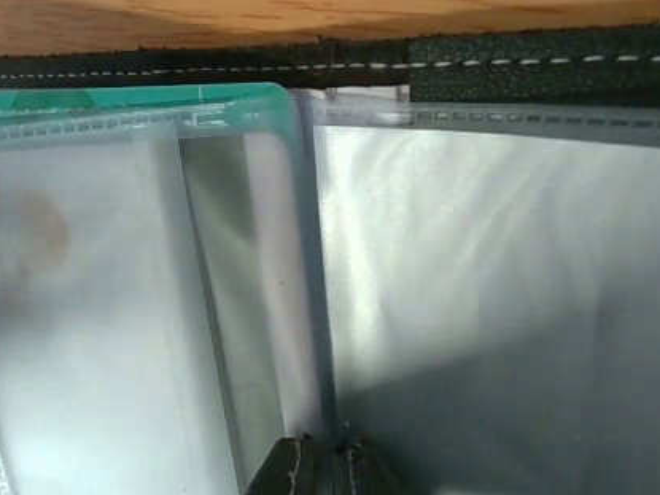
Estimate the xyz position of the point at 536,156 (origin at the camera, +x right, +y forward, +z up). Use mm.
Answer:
(22, 66, 9)

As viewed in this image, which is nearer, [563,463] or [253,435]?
[563,463]

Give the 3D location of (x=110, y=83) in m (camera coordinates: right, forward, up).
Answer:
(-0.037, 0.103, 0.027)

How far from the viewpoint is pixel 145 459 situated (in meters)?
0.099

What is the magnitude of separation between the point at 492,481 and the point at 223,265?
0.148 feet

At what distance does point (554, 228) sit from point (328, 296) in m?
0.032

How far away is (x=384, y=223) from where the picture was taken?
0.077 m

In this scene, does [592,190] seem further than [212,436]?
No

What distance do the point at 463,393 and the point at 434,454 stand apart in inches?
0.43

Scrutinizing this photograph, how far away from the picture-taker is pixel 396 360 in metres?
0.082

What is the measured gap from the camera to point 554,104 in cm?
6.5

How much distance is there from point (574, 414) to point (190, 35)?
0.073 metres

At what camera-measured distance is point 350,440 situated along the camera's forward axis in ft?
0.296

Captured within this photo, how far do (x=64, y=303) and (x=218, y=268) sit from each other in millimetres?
26

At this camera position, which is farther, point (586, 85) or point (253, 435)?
point (253, 435)

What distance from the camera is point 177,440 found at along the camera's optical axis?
96 millimetres

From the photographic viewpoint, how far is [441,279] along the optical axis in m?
0.075

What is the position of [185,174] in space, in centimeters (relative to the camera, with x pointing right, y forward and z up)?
(-1.9, 8.3, 1.0)

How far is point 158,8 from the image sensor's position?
0.095 metres

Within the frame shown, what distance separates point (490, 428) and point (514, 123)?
0.037 meters

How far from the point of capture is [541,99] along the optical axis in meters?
0.065
